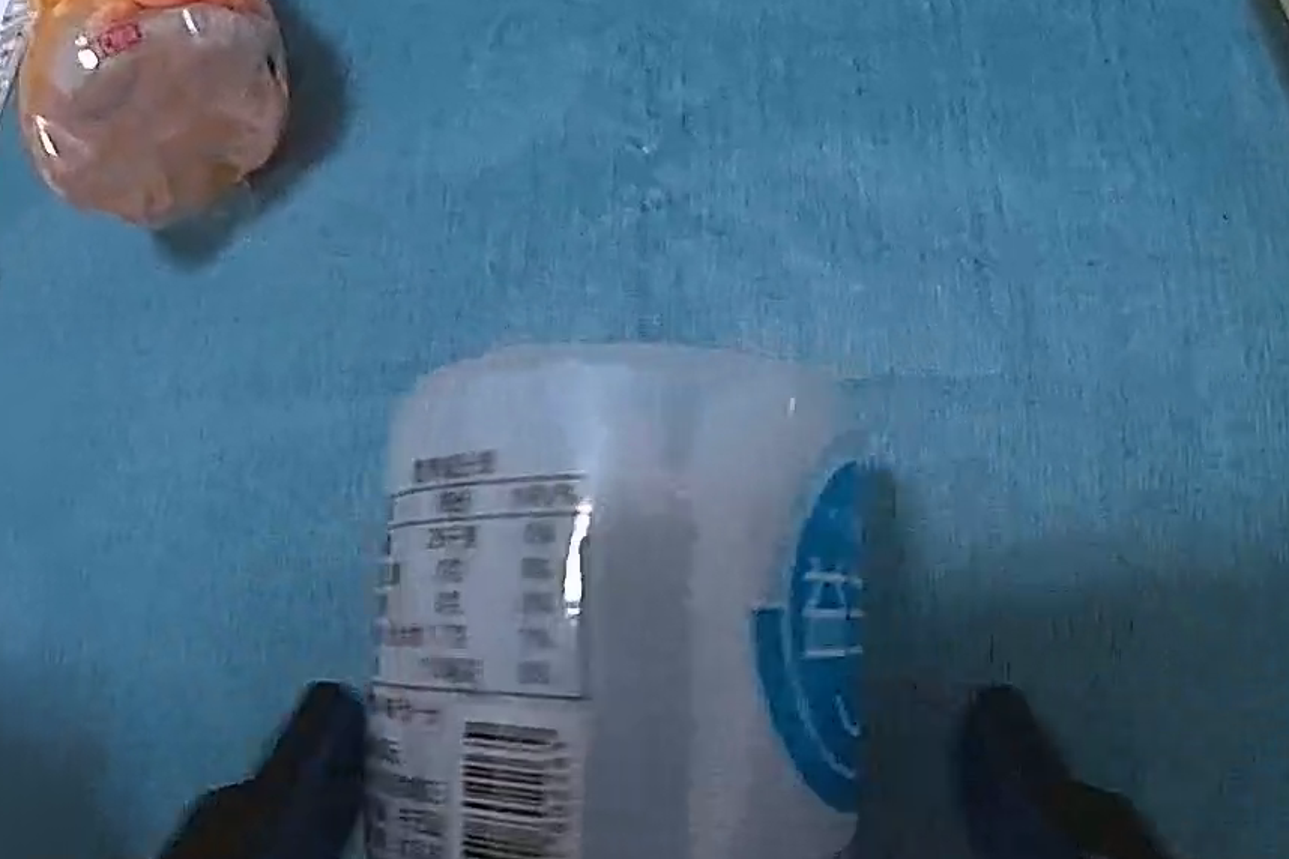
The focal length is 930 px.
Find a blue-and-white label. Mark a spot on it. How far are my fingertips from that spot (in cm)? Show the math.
Where the fingertips would meet: pixel (661, 714), depth ≈ 12.9 cm
Blue-and-white label: pixel (622, 715), depth ≈ 8.5 cm
Forward = object depth - fingertip depth = 8.5 - 12.9 = -4.4 cm
Right of the fingertips ≈ -0.4 cm
Down from the fingertips ≈ -1.2 cm
Total distance = sqrt(forward^2 + right^2 + down^2) = sqrt((-4.4)^2 + (-0.4)^2 + (-1.2)^2) = 4.6 cm
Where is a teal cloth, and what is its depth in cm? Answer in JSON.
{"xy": [806, 39], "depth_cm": 16.1}
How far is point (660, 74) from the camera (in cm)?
16.7
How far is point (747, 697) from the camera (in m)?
0.088
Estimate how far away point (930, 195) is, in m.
0.148
